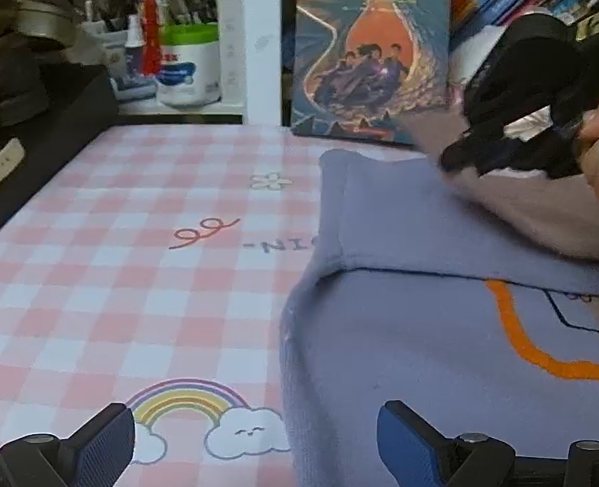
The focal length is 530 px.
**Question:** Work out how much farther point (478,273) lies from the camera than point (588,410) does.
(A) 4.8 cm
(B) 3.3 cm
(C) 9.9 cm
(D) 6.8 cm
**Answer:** C

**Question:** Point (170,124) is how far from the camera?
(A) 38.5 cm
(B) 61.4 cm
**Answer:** B

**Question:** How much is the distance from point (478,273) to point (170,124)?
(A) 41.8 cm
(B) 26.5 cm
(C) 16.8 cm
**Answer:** A

